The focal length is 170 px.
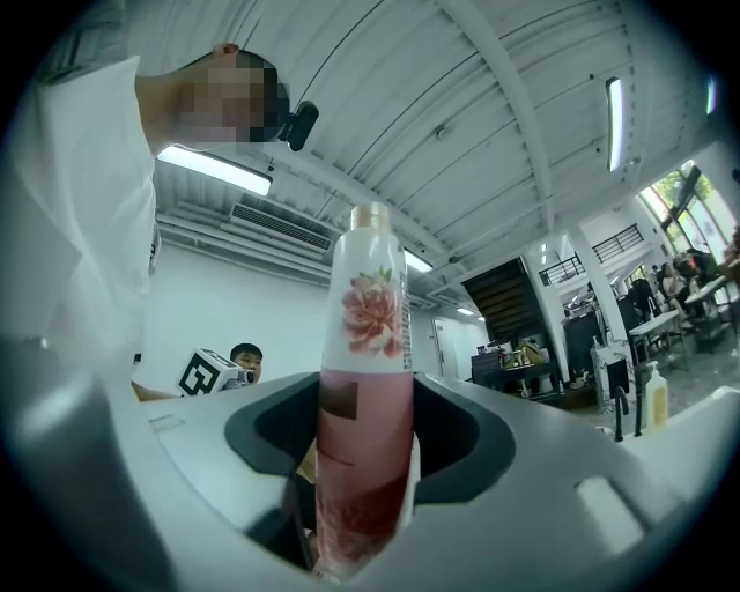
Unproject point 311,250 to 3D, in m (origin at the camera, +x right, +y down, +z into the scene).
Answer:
(-0.831, -0.569, 2.309)

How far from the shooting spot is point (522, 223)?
2199 mm

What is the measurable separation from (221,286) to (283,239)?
1049 mm

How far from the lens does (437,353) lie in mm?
4406

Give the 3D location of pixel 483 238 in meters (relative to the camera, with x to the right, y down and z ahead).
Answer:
(1.890, -0.886, 2.575)

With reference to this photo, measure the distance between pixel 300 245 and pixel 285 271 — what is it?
564 mm

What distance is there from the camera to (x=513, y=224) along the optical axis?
2.231 metres

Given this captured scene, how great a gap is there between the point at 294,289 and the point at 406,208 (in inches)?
78.39

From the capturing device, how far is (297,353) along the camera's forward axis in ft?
7.440

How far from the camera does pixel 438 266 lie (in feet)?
10.921

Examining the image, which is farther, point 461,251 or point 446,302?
point 446,302

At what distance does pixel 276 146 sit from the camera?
1.094 metres

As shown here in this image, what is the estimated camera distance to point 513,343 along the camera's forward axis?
3117 mm

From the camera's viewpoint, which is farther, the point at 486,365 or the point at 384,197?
the point at 486,365

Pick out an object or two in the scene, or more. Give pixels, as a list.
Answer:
- bottle (370,348)

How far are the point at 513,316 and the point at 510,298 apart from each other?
56.6 centimetres

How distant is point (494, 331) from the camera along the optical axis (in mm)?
4031

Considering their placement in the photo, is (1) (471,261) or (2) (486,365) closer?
(2) (486,365)
